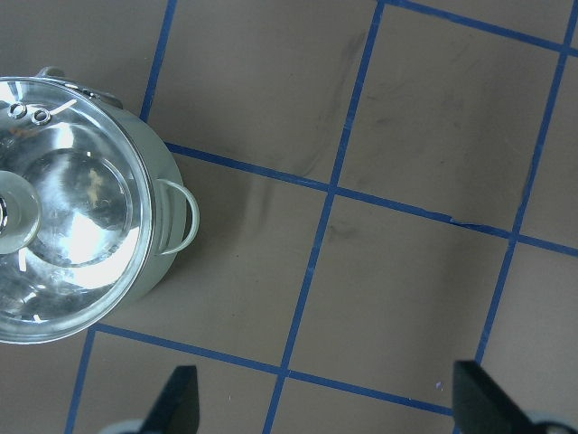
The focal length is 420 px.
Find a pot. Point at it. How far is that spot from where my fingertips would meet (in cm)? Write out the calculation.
Where the fingertips would meet: pixel (322, 371), depth ≈ 16.0 cm
Pot: pixel (95, 199), depth ≈ 41.5 cm
Ahead = object depth - fingertip depth = 41.5 - 16.0 = 25.5 cm
Right of the fingertips ≈ -20.9 cm
Down from the fingertips ≈ -7.5 cm
Straight-line distance = √(ahead² + right² + down²) = √(25.5² + (-20.9)² + (-7.5)²) = 33.8 cm
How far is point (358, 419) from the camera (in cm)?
53.1
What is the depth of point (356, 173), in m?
0.513
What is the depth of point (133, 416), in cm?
52.4
